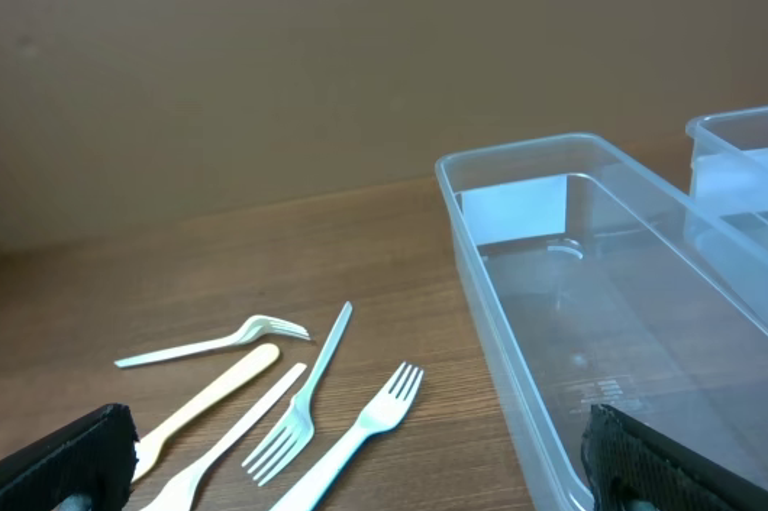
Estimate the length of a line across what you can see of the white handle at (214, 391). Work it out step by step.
Real size: about 10.6 cm
Edge pixels: (154, 437), (276, 346)
Size in pixels = sqrt((276 - 154)^2 + (437 - 346)^2) = 152 px
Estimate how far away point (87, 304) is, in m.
0.493
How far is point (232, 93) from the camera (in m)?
0.547
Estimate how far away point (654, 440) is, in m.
0.075
